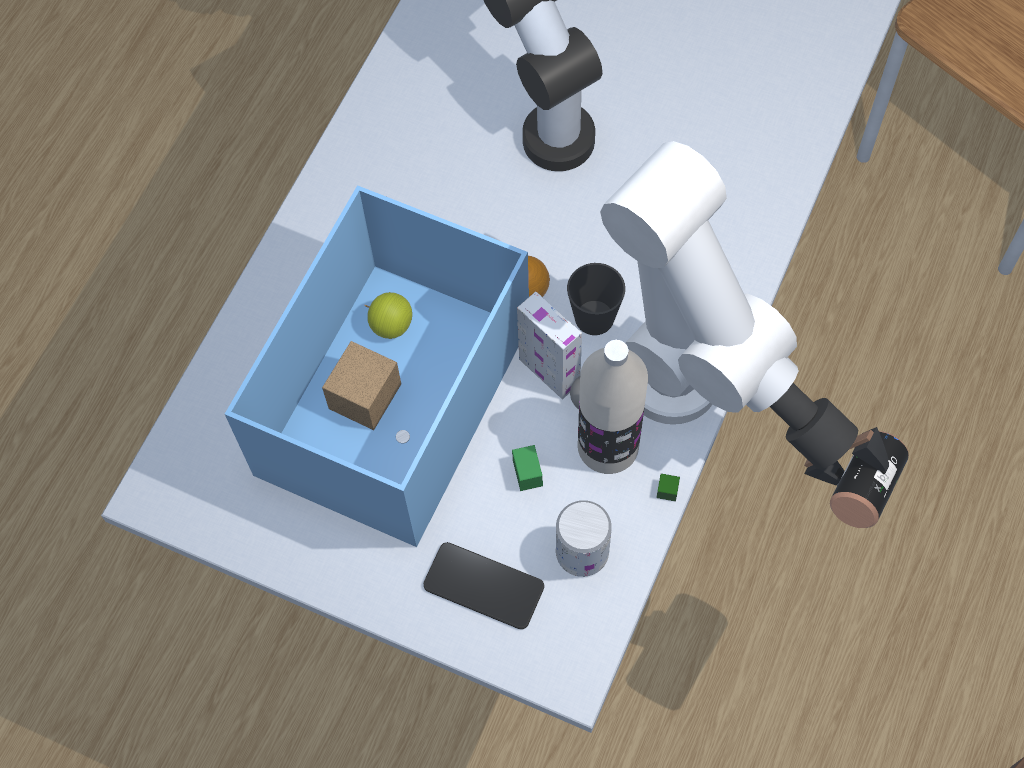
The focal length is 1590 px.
Prompt: is the box at column 362, row 385 over 0.054 m wide
Response: yes

Prompt: I want to know how far the can at column 868, row 486 is from the camera. No need to be exact.
Response: 2.0 m

